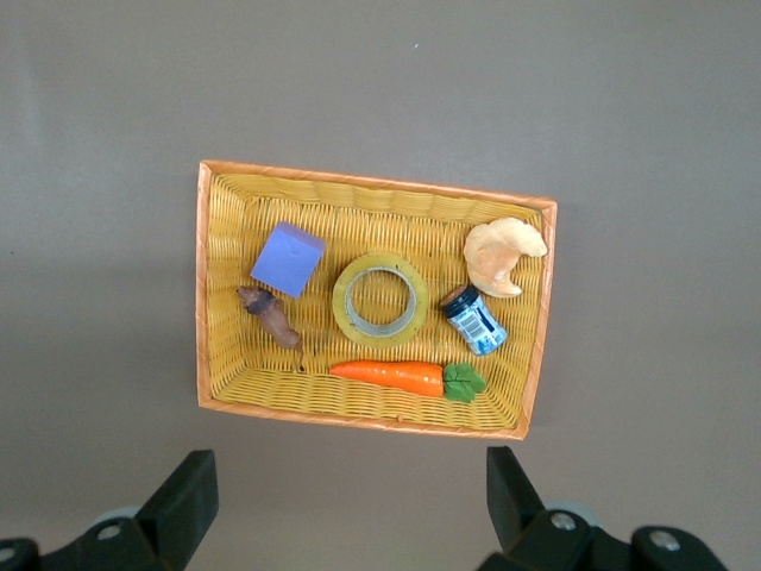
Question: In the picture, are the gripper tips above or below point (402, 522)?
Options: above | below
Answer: above

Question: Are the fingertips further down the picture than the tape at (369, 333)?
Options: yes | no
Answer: yes

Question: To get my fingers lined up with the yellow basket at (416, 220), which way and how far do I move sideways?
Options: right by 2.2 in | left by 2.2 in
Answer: right by 2.2 in

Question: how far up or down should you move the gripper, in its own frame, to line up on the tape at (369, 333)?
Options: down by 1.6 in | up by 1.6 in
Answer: down by 1.6 in

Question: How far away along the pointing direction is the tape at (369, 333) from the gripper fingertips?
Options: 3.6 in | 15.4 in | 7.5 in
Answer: 15.4 in

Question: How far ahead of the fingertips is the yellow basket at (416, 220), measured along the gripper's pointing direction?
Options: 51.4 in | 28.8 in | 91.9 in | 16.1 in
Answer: 16.1 in

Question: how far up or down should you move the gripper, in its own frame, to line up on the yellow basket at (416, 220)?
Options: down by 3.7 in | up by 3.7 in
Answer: up by 3.7 in

